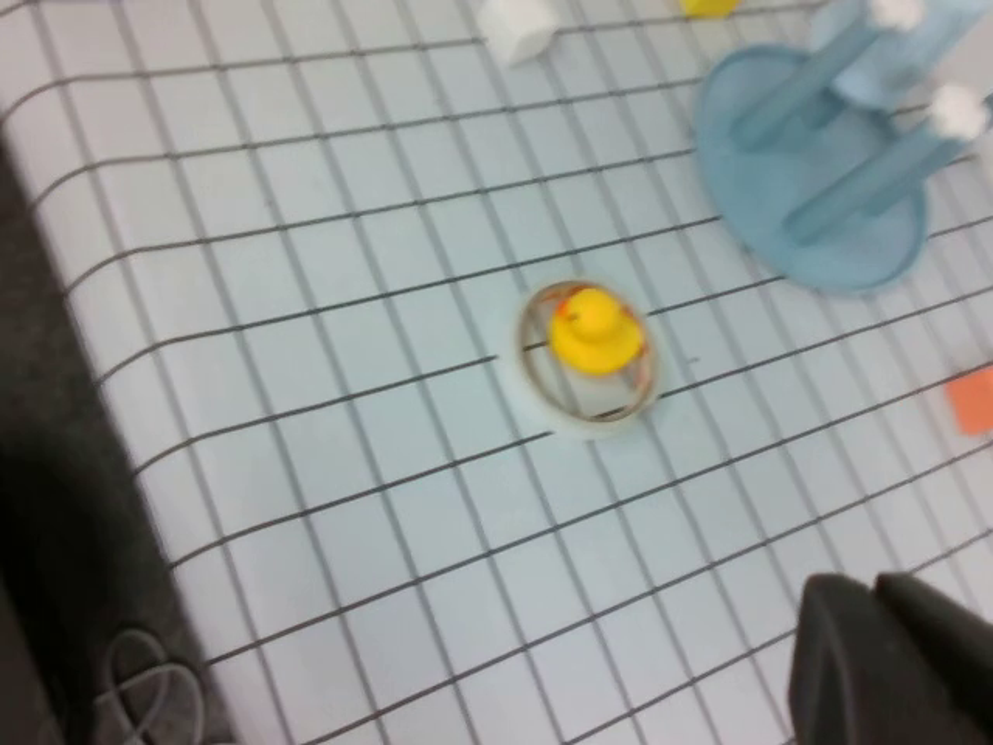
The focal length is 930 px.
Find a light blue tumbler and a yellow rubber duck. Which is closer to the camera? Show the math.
Light blue tumbler: at (897, 61), depth ≈ 54.3 cm
Yellow rubber duck: at (595, 334), depth ≈ 48.2 cm
Comparison: 48.2 < 54.3
Answer: yellow rubber duck
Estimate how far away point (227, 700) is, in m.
0.405
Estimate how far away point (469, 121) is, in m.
0.534
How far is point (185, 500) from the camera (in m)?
0.421
